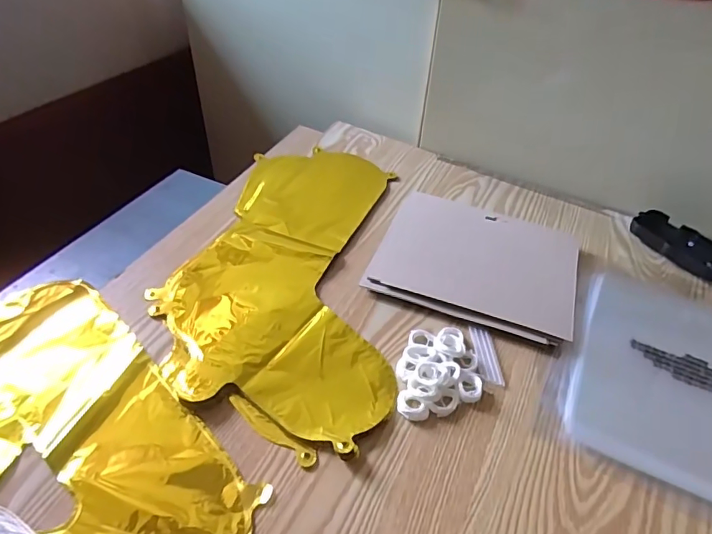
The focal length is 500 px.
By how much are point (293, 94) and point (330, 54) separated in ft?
0.352

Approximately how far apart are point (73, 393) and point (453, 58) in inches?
24.98

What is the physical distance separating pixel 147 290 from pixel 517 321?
377 millimetres

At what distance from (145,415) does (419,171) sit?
0.467 metres

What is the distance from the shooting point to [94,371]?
1.446 feet

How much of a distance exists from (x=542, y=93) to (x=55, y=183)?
0.868 meters

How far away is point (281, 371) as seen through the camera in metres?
0.446

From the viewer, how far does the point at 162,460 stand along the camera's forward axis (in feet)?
1.261

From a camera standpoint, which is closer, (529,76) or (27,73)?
(529,76)

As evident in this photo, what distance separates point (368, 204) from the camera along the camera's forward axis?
63.1cm

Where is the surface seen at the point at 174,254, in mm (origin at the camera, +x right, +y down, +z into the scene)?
(-202, -14, 554)

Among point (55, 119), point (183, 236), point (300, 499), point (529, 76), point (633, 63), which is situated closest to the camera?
point (300, 499)

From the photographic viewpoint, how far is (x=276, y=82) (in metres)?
0.991

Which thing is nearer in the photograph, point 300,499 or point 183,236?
point 300,499

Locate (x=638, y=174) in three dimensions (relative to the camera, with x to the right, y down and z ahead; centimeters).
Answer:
(39.7, -13.1, 69.4)

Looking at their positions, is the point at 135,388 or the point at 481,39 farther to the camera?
the point at 481,39

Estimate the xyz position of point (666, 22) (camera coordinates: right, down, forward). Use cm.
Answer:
(38.6, -30.5, 61.2)

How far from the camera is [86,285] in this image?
1.739 ft

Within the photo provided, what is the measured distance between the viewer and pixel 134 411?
41.3cm

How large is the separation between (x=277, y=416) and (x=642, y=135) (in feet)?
2.005

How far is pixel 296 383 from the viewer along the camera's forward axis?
1.440ft

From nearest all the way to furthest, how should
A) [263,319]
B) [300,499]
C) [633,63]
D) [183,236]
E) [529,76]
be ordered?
[300,499] → [263,319] → [183,236] → [633,63] → [529,76]

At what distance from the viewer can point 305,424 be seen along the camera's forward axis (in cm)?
40.8
